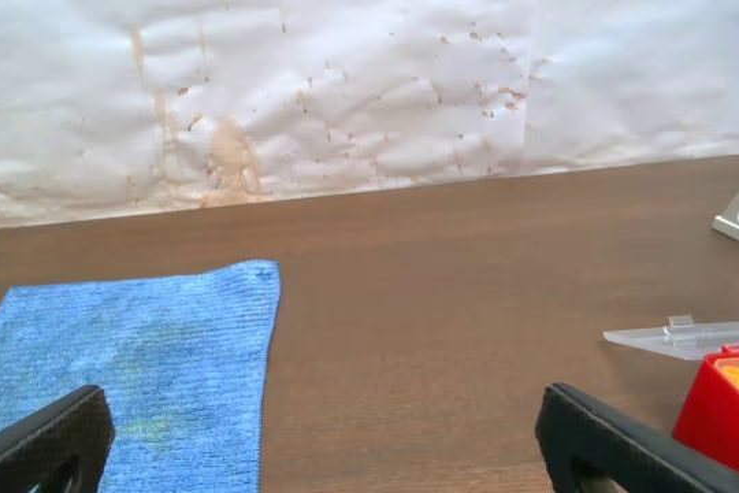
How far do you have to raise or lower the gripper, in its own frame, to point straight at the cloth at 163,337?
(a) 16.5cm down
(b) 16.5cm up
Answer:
(a) 16.5cm down
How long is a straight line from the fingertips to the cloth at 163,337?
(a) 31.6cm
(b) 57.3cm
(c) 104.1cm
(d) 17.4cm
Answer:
(a) 31.6cm
